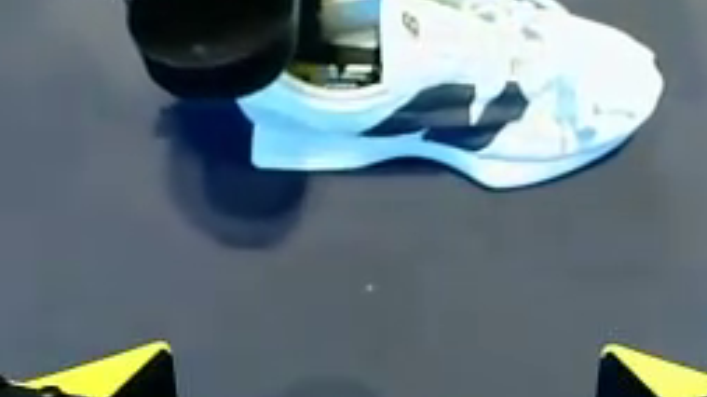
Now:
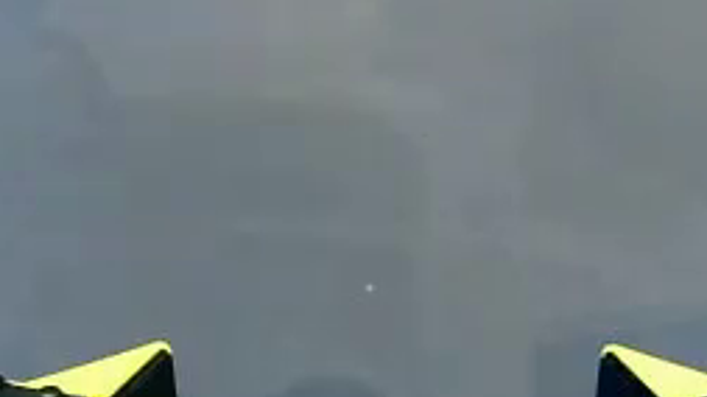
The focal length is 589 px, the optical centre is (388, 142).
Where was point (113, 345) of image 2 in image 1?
[113, 344]
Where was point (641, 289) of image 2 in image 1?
[641, 289]
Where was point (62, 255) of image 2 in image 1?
[63, 256]
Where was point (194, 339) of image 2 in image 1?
[194, 339]
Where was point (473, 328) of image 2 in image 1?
[473, 328]
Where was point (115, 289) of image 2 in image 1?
[116, 289]
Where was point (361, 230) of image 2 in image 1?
[361, 230]
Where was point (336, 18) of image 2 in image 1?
hidden
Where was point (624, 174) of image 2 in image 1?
[624, 174]
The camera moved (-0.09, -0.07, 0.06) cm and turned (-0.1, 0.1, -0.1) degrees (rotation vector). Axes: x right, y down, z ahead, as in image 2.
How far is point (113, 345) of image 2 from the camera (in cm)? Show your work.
In image 1: (113, 344)
Lens distortion: too large to triangulate
Depth ≈ 31.8 cm
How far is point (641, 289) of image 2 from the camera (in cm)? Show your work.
In image 1: (641, 289)
Lens distortion: too large to triangulate
Depth ≈ 36.1 cm
